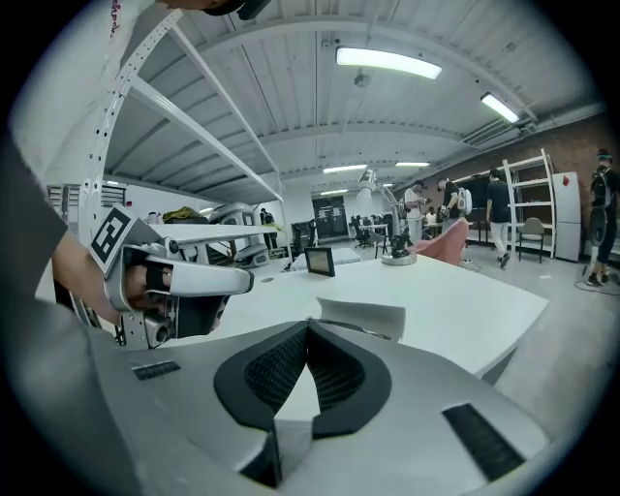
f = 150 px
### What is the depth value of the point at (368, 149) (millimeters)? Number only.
3244

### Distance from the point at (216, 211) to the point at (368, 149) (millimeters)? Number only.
3870

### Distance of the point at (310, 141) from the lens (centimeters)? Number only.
270.0

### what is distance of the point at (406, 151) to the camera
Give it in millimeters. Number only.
3272

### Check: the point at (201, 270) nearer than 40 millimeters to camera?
No

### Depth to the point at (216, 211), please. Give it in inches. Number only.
41.9

